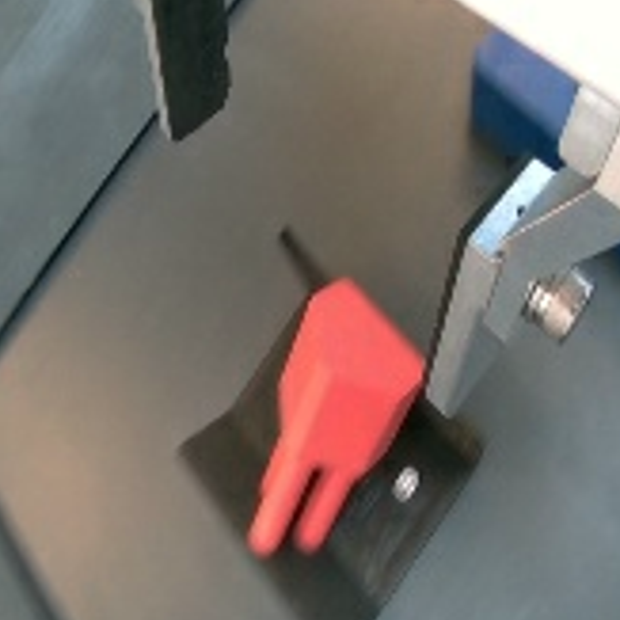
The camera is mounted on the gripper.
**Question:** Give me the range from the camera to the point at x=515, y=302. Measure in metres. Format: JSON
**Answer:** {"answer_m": 0.11}

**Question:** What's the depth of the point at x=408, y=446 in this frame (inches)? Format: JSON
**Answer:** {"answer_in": 13}

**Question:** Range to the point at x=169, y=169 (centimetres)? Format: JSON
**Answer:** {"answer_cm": 40}

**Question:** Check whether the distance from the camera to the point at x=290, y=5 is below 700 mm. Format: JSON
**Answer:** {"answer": true}

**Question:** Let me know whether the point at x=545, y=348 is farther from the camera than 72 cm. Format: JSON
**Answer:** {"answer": false}

